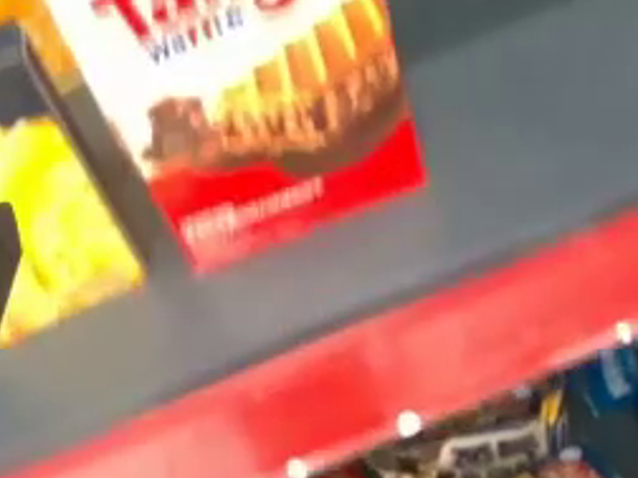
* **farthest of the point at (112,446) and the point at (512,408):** The point at (512,408)
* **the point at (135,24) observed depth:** 25.7 cm
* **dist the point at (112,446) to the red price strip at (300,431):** 6.6 cm
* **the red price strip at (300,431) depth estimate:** 28.9 cm
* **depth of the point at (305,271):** 30.9 cm
